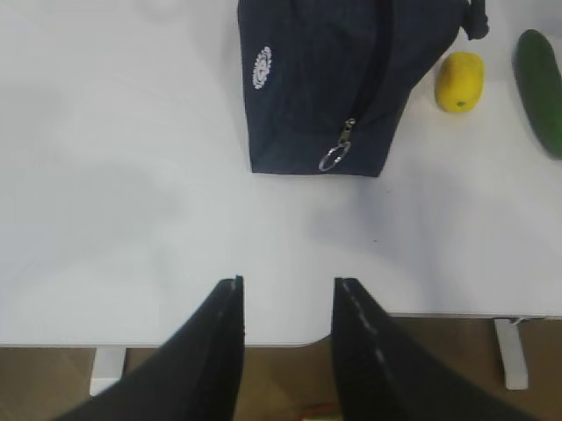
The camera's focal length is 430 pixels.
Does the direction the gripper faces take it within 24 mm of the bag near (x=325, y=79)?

nope

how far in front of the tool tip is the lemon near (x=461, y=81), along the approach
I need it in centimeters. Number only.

36.9

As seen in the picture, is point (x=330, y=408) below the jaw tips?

yep

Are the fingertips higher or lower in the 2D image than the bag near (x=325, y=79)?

lower

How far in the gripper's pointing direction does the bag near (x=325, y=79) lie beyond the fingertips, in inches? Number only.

8.9

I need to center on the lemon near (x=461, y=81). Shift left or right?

right

